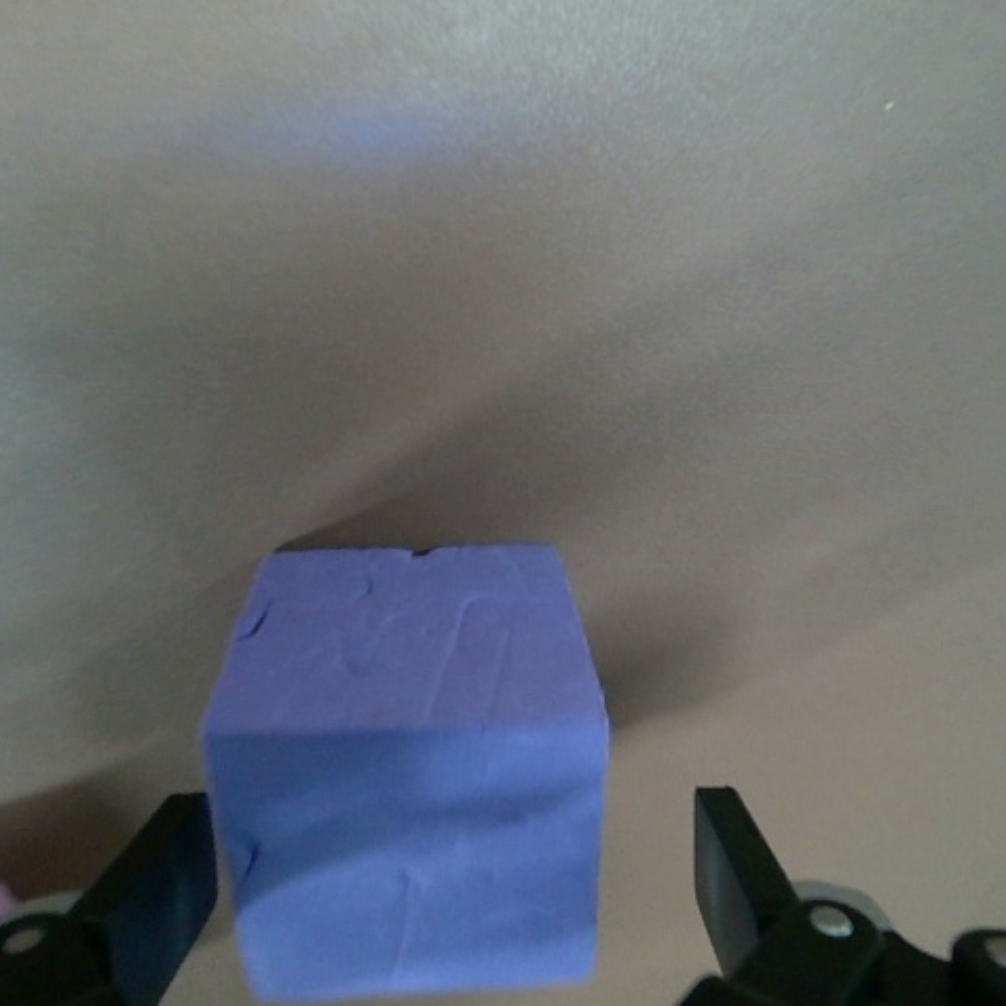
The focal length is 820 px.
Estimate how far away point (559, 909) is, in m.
0.133
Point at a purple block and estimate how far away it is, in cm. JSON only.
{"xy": [408, 725], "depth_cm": 12.0}
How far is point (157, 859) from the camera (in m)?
0.125
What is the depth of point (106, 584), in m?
0.169
